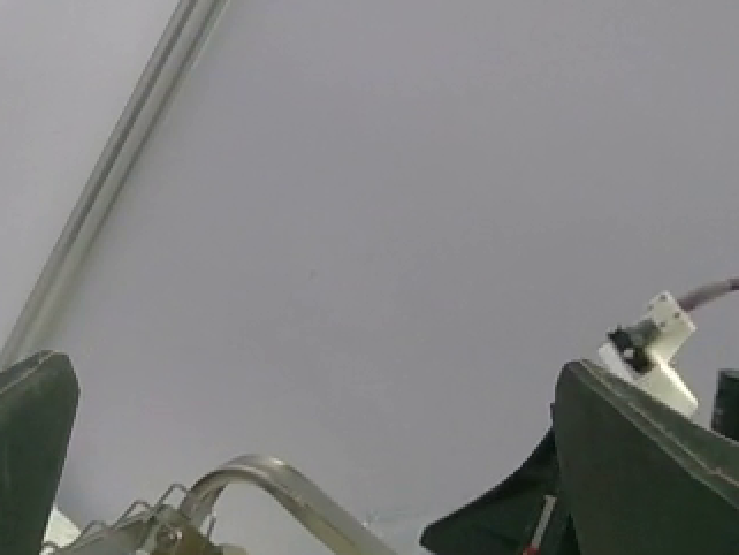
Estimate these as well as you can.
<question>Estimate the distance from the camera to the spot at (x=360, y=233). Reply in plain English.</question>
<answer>840 mm from the camera.</answer>
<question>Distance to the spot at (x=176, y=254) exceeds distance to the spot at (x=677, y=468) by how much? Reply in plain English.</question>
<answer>826 mm more distance.</answer>
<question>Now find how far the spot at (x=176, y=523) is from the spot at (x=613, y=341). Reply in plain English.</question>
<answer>approx 258 mm</answer>
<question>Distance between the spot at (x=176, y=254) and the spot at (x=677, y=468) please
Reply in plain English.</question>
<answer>approx 860 mm</answer>
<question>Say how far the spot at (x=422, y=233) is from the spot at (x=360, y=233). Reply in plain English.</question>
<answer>approx 62 mm</answer>
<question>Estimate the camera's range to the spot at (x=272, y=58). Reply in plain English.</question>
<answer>870 mm from the camera.</answer>
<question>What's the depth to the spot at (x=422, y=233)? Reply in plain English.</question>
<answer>Its depth is about 815 mm.</answer>
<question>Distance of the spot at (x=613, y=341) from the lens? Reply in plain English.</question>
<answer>Depth: 510 mm.</answer>
